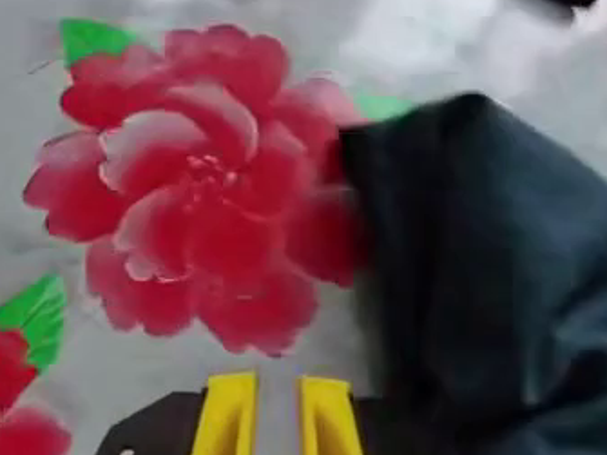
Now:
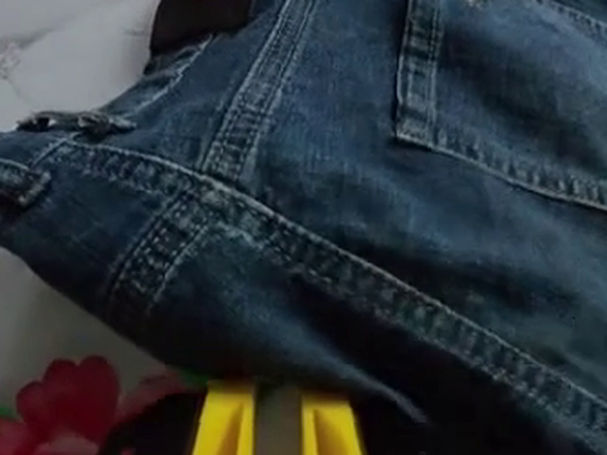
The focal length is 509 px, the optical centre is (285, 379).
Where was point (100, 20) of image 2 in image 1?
out of view
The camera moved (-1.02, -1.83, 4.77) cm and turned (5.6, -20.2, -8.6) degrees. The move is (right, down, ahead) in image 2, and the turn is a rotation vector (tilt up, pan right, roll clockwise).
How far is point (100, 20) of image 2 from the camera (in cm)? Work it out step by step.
Same point in image 1: out of view, so can't triangulate
Depth by eye: about 21.3 cm
